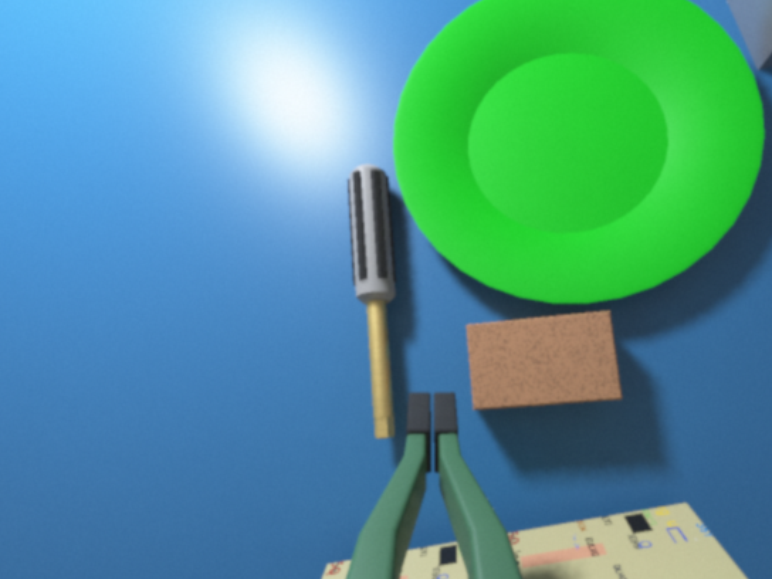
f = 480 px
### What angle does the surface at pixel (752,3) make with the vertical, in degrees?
~0°.

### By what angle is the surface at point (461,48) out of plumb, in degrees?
~76°.

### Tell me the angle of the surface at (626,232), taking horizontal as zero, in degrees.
~24°.

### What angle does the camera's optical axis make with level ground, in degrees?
~70°.

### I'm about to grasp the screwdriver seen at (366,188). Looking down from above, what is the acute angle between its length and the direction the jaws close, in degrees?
~86°.

